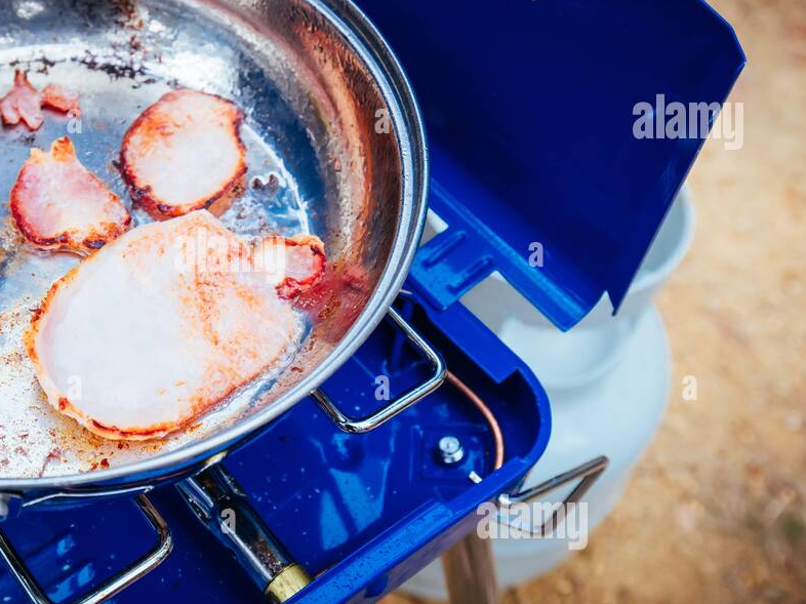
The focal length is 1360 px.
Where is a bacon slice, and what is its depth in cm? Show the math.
Pixel: (159, 328)
Endpoints: (37, 376), (274, 280)
Apparent size = sqrt((274 - 37)^2 + (376 - 280)^2) = 256 px
Physical size: about 9.6 cm
Distance from the camera = focal length * physical size / apparent size = 1360 * 9.6 / 256 = 51.0 cm
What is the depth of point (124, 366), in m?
0.499
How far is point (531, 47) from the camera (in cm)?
51.6
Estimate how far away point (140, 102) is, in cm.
59.3
